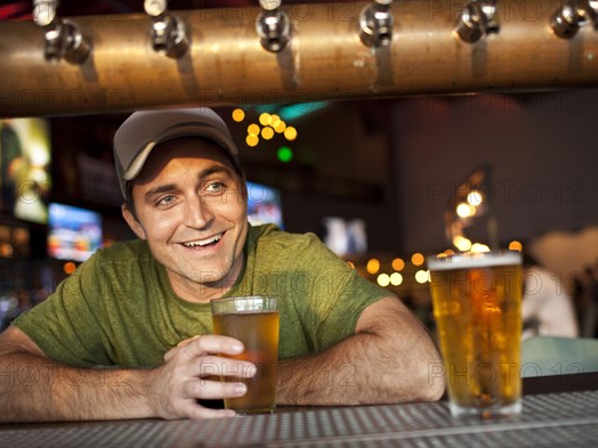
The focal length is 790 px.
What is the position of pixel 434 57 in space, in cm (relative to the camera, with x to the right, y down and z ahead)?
(13, -16, 75)

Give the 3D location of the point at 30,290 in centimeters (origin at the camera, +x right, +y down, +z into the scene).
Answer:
(-198, 49, 582)

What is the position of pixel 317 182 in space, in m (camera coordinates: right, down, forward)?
(0.28, -0.61, 11.71)

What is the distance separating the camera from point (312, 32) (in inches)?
29.3

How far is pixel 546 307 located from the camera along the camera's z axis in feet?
13.5

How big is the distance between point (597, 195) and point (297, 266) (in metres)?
10.3

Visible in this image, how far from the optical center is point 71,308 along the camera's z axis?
1752 mm

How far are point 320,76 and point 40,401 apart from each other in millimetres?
826

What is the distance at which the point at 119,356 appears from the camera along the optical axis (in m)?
1.80

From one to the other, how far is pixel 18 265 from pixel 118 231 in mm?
1434

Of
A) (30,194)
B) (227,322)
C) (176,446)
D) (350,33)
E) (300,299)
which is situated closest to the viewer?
(176,446)

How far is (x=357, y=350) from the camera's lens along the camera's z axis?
132cm

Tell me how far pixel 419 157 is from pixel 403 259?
2707 millimetres

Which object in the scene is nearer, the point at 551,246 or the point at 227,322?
the point at 227,322

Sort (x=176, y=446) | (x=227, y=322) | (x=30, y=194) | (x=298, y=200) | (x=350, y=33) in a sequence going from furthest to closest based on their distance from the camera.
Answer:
1. (x=298, y=200)
2. (x=30, y=194)
3. (x=227, y=322)
4. (x=350, y=33)
5. (x=176, y=446)

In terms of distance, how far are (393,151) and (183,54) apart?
42.9 feet

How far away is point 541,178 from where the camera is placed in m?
11.7

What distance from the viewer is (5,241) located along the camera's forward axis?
5.60 m

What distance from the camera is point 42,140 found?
5902 millimetres

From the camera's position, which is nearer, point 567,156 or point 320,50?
point 320,50

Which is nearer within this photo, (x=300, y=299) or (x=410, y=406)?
(x=410, y=406)

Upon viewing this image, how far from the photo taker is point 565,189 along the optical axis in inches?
464

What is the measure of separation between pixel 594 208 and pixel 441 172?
270 cm
